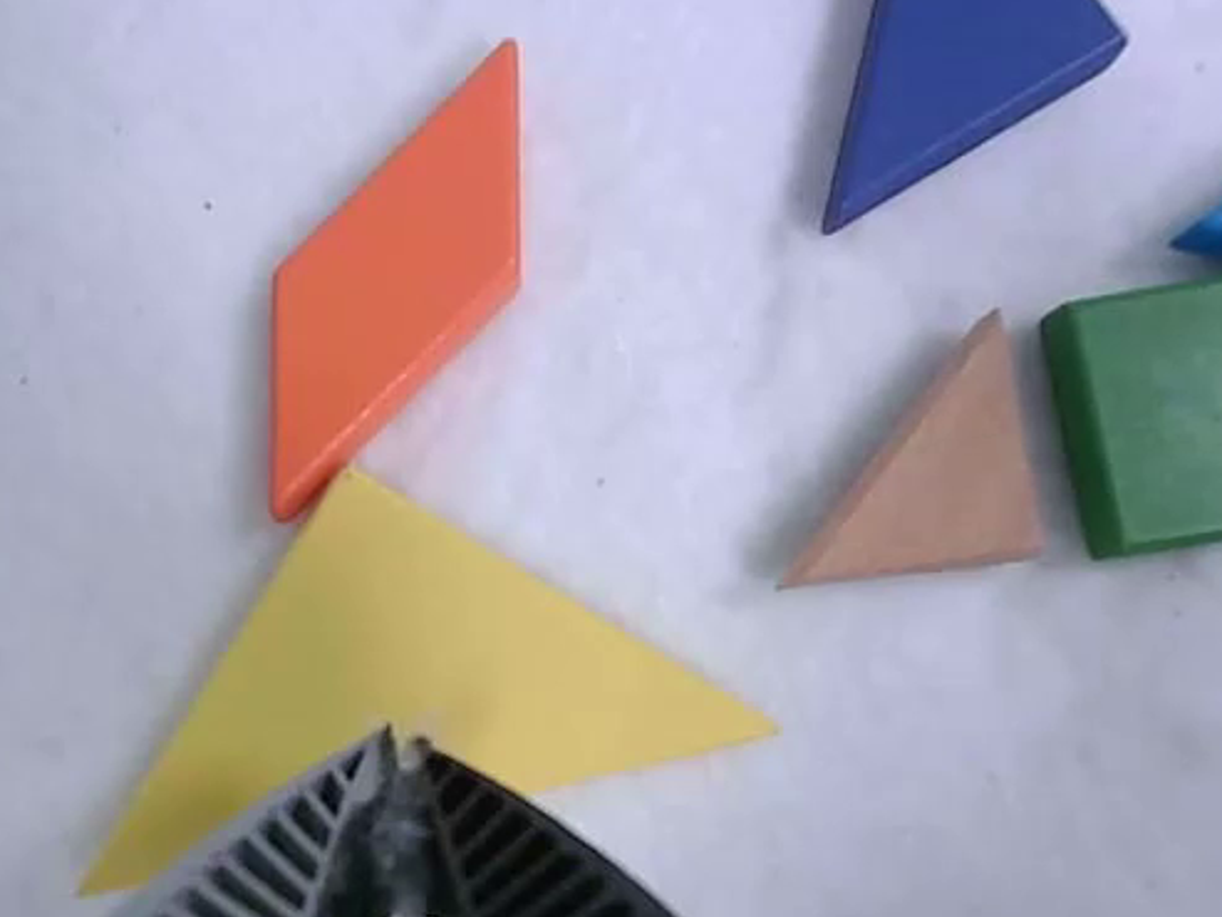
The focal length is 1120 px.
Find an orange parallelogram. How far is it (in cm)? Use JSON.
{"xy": [397, 276], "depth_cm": 15.1}
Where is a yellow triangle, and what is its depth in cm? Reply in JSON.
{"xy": [420, 672], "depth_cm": 14.5}
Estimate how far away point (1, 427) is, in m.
0.162
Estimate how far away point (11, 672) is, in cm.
15.9
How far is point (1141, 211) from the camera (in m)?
0.154
